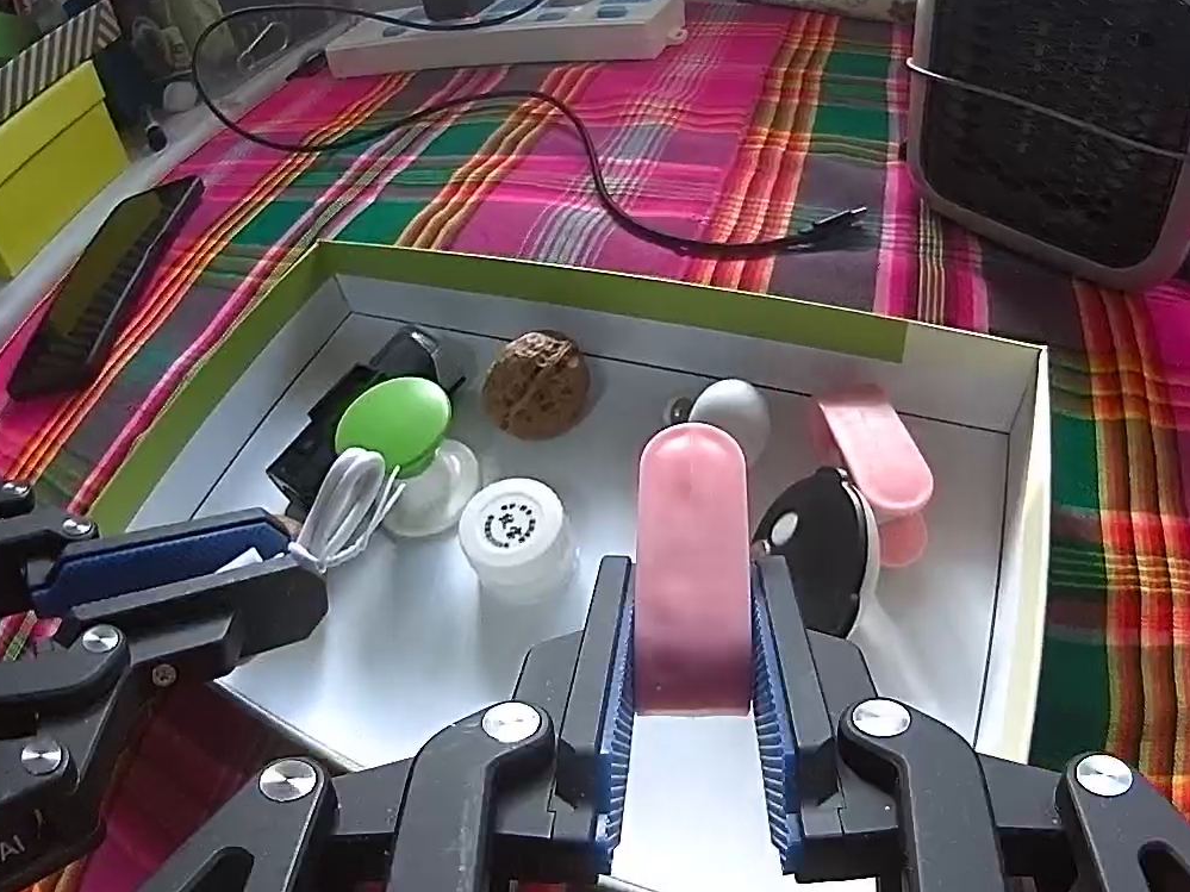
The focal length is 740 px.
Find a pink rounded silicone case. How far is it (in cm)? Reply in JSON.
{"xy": [692, 549], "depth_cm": 11.0}
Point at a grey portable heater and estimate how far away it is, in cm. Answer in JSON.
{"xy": [1076, 85], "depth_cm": 19.4}
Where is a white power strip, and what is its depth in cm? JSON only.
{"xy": [512, 30], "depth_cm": 40.6}
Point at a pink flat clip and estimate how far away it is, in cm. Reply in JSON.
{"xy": [873, 455], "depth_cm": 16.8}
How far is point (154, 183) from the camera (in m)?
0.399
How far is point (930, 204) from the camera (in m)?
0.265
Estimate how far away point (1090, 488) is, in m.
0.185
